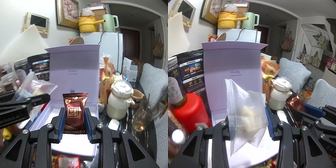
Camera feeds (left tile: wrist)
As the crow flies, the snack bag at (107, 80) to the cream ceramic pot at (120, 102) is 10.0 centimetres.
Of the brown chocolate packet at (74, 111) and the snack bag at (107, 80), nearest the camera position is the brown chocolate packet.
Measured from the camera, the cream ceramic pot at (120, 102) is 27.1 centimetres away.
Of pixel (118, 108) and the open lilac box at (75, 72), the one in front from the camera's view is pixel (118, 108).
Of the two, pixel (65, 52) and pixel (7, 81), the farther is pixel (65, 52).
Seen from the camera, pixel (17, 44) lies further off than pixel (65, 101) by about 18.3 centimetres.
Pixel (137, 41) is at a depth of 260.9 centimetres.
